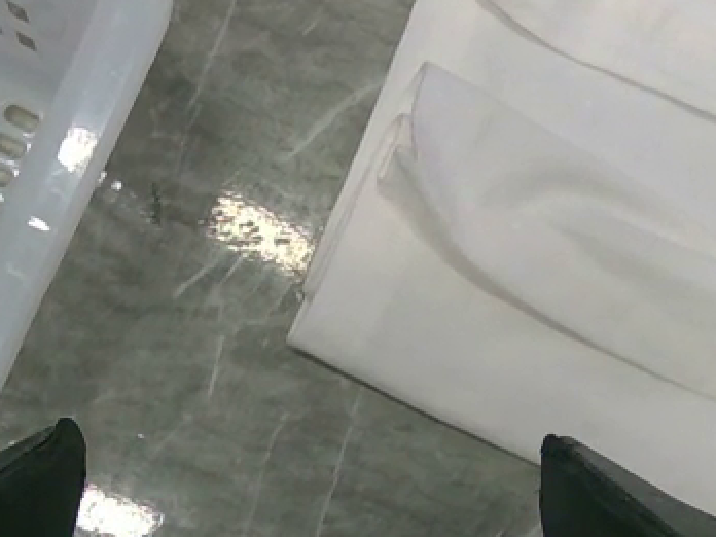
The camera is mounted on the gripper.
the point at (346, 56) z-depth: 26.9 cm.
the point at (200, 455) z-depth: 25.2 cm.
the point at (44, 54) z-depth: 23.4 cm.
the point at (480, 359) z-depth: 26.4 cm.
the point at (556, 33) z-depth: 27.5 cm.
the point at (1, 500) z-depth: 11.1 cm.
